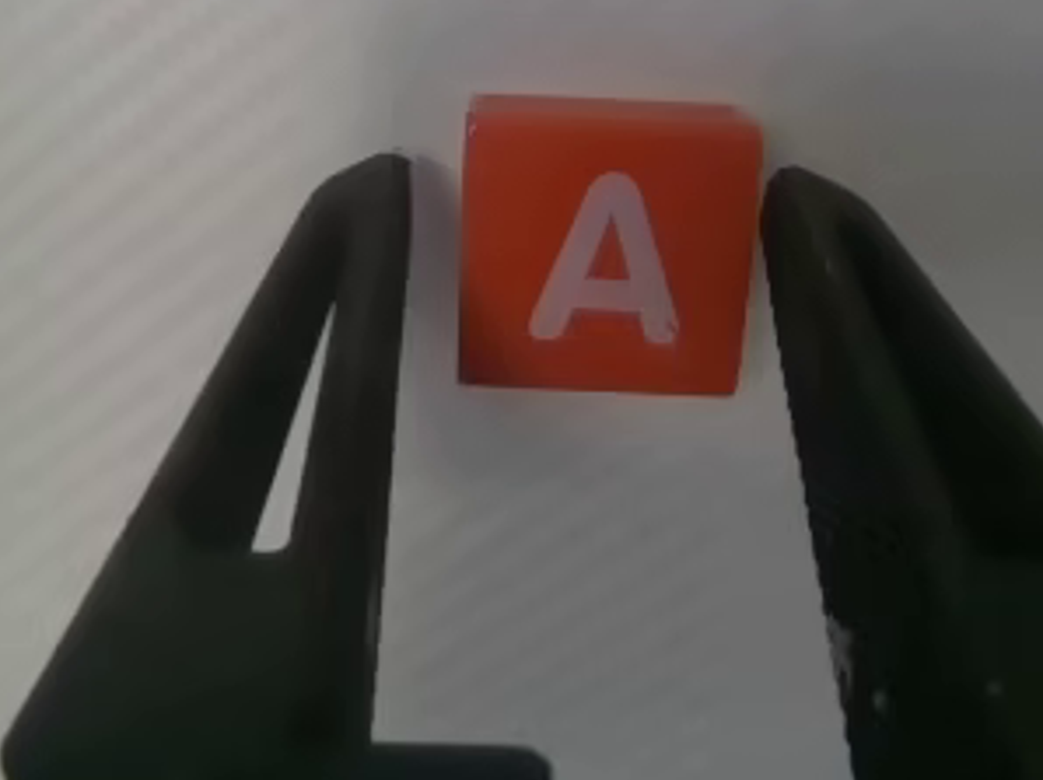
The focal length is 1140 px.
**What does the block at (610, 183) measure across in centimeters? Use a full sentence.**
The real-world width of the block at (610, 183) is close to 2.8 centimeters.

**Estimate the camera's range to the block at (610, 183). (in centimeters) Use a full sentence.**
The block at (610, 183) is at a depth of 11.1 centimeters.

